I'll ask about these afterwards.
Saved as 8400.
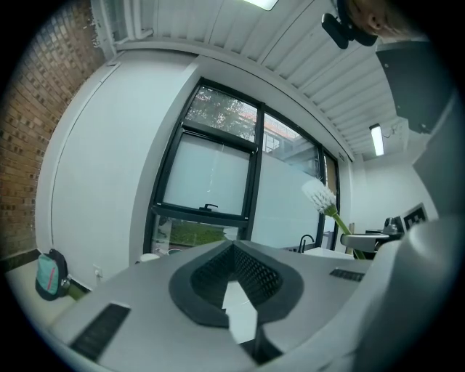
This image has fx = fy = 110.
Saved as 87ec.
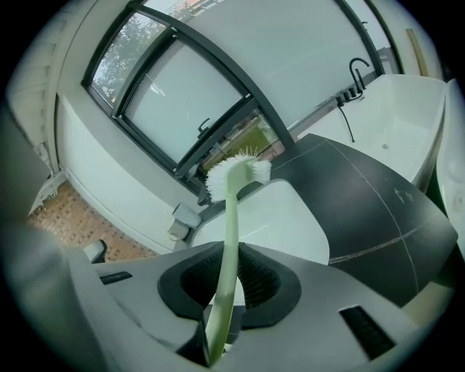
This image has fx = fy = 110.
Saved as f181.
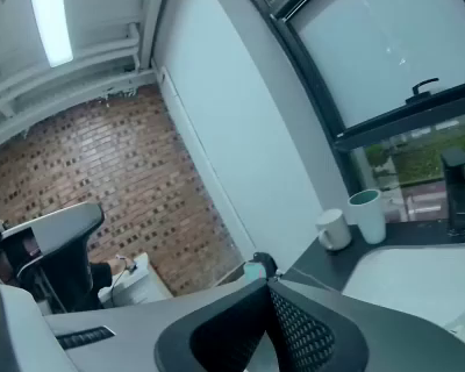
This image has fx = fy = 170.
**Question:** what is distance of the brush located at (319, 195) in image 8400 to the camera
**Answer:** Approximately 0.22 m.

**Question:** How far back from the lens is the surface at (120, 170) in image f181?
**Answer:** Somewhere near 1.86 m.

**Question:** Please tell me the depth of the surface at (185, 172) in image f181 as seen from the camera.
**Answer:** Roughly 2.17 m from the viewpoint.

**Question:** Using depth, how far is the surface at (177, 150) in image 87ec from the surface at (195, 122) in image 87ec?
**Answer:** The distance is about 0.33 m.

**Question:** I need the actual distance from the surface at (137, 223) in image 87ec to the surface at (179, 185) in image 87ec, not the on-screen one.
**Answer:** approx 0.82 m

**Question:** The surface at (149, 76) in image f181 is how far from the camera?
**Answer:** Its depth is about 2.07 m.

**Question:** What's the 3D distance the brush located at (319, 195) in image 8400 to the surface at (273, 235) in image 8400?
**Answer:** Straight line: 1.55 m.

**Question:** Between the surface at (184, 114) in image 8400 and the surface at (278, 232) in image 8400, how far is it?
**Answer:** Straight line: 2.09 m.

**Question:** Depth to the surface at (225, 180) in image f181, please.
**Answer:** Its depth is about 1.72 m.

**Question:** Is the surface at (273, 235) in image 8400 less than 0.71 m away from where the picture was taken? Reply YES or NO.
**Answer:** NO

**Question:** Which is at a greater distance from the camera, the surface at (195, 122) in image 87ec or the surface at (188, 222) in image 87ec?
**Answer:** The surface at (195, 122) in image 87ec lies farther out.

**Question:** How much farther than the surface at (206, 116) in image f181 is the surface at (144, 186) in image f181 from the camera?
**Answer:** Roughly 0.48 m farther from the camera.

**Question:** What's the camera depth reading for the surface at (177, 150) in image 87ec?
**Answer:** About 1.00 m.

